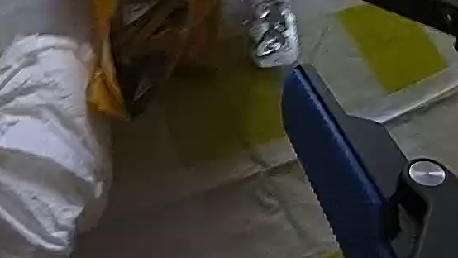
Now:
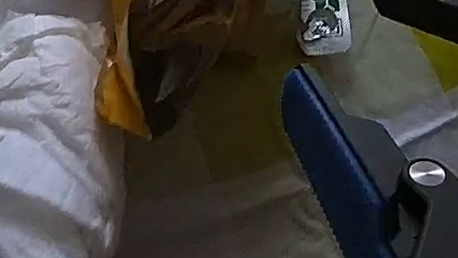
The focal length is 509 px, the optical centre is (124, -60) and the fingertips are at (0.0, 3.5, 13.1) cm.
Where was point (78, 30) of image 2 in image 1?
[71, 46]
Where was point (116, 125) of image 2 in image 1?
[103, 111]
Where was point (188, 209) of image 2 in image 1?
[163, 186]
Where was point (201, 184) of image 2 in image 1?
[172, 168]
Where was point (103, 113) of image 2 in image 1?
[93, 103]
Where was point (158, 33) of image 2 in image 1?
[132, 46]
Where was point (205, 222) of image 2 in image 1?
[178, 197]
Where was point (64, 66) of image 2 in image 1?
[62, 71]
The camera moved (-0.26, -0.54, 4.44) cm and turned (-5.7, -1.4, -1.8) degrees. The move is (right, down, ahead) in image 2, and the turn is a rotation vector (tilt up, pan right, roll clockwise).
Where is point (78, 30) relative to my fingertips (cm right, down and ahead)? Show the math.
Same point in image 1: (71, 46)
Lens distortion: small
With the camera's turn undone = (71, 46) rotated by (5.7, 1.4, 1.8) degrees = (82, -8)
Shift in y = -8 - 30 = -38 px
Pixels from centre = -8 - (-60) = 52 px
Depth = (focal length * move down - pixels from centre * move ahead) / shift = (509 * (-0.54) - 52 * 4.44) / (-38) = (-274.86 - 230.88) / (-38) = -505.74 / (-38) = 13.3 cm
Right of the camera = (x - centre x) * depth / focal length = (78 - 124) * 13.3 / 509 = -1.2 cm
Down from the camera = (y - centre y) * depth / focal length = (30 - (-60)) * 13.3 / 509 = 2.4 cm
From the fingertips = (right, down, depth) - fingertips = (-1.2, 2.4, 13.3) - (0.0, 3.5, 13.1) = (-1.2, -1.1, 0.2) cm
Would the fingertips close on that exact spot? maybe
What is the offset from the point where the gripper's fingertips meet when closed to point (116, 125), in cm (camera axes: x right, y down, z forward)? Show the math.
Same point in image 1: (103, 111)
Lens distortion: small
With the camera's turn undone = (103, 111) rotated by (5.7, 1.4, 1.8) degrees = (111, 56)
Shift in y = 56 - 125 = -69 px
Pixels from centre = 56 - (-60) = 116 px
Depth = (focal length * move down - pixels from centre * move ahead) / shift = (509 * (-0.54) - 116 * 4.44) / (-69) = (-274.86 - 515.04) / (-69) = -789.9 / (-69) = 11.4 cm
Right of the camera ≈ -0.2 cm
Down from the camera ≈ 4.4 cm
From the fingertips = (right, down, depth) - fingertips = (-0.2, 4.4, 11.4) - (0.0, 3.5, 13.1) = (-0.2, 0.9, -1.7) cm
Would the fingertips close on that exact spot? yes
